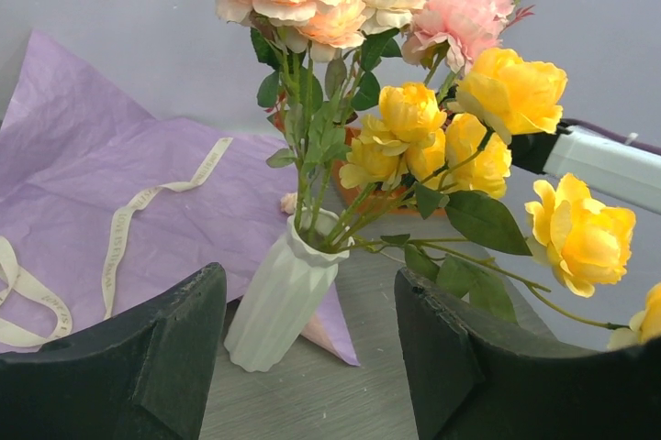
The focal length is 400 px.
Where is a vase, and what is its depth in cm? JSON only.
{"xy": [296, 270], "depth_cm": 39.0}
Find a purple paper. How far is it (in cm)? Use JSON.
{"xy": [84, 150], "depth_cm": 65.1}
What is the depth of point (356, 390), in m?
0.557
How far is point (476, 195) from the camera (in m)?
0.241
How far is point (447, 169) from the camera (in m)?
0.250
